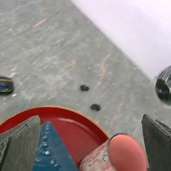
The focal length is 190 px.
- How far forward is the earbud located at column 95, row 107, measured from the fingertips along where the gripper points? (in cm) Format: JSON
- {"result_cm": 23.2}
